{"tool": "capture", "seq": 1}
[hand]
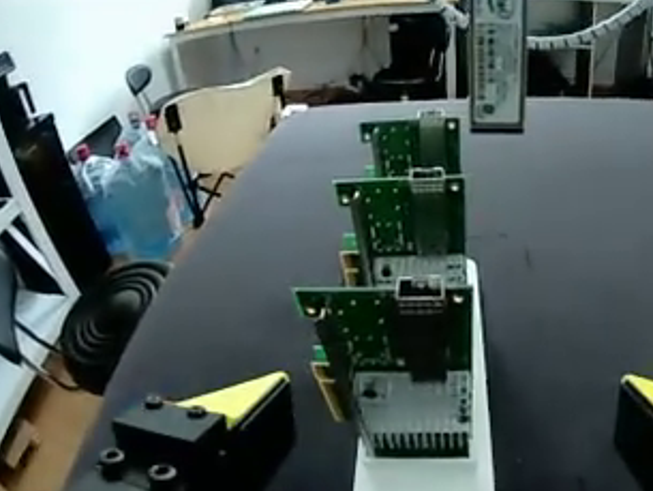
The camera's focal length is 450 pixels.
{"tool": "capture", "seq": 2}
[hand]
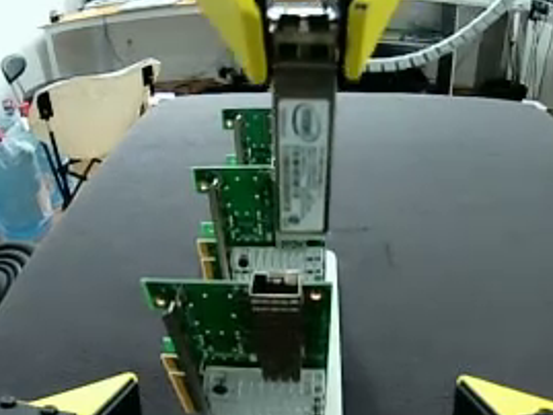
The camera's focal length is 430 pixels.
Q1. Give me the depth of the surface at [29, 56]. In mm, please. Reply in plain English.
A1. From the lens, the surface at [29, 56] is about 2348 millimetres away.

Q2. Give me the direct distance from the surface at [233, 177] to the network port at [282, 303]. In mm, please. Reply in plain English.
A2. Taking depth into account, the surface at [233, 177] and the network port at [282, 303] are 88 millimetres apart.

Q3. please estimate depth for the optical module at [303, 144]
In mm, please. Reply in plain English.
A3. The optical module at [303, 144] sits 96 millimetres from the camera.

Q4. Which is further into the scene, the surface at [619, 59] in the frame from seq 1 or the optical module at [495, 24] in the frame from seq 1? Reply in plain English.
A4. From the camera's viewpoint, the farther of the surface at [619, 59] in the frame from seq 1 and the optical module at [495, 24] in the frame from seq 1 is the surface at [619, 59] in the frame from seq 1.

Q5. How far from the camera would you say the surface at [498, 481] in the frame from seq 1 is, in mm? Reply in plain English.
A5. Looking through the camera, the surface at [498, 481] in the frame from seq 1 is about 221 millimetres away.

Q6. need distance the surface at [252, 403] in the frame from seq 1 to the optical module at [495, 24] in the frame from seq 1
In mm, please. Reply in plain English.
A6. The vector from the surface at [252, 403] in the frame from seq 1 to the optical module at [495, 24] in the frame from seq 1 has a length of 101 millimetres.

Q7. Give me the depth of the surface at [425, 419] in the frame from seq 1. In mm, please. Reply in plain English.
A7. The surface at [425, 419] in the frame from seq 1 has a depth from the camera of 192 millimetres.

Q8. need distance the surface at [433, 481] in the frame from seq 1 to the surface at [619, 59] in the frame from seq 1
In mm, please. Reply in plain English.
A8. As the crow flies, the surface at [433, 481] in the frame from seq 1 to the surface at [619, 59] in the frame from seq 1 is 3010 millimetres.

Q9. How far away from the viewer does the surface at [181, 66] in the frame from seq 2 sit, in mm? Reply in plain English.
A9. Relative to the camera, the surface at [181, 66] in the frame from seq 2 sits at a depth of 3003 millimetres.

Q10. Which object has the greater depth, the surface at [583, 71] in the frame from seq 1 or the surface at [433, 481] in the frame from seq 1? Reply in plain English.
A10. Looking at the surface at [583, 71] in the frame from seq 1 and the surface at [433, 481] in the frame from seq 1, the one further back is the surface at [583, 71] in the frame from seq 1.

